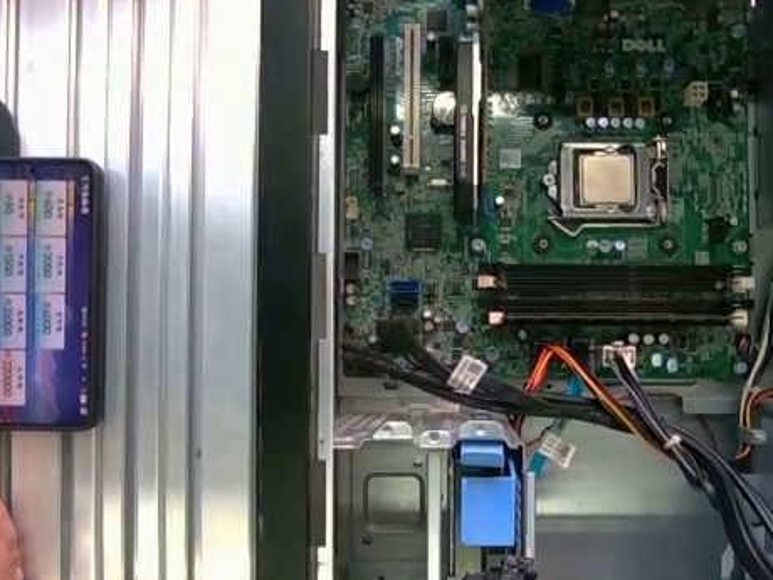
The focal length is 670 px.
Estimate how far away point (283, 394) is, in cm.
23.8
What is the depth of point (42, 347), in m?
0.401
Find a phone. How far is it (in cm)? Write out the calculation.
Position in the image: (32, 290)
Edge pixels: (34, 429), (37, 158)
Size in the image = √((37 − 34)² + (429 − 158)²) = 271 px
True size ≈ 16.5 cm
Distance from the camera = focal length × true size / size in the image = 670 × 16.5 / 271 = 40.8 cm
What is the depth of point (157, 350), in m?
0.415
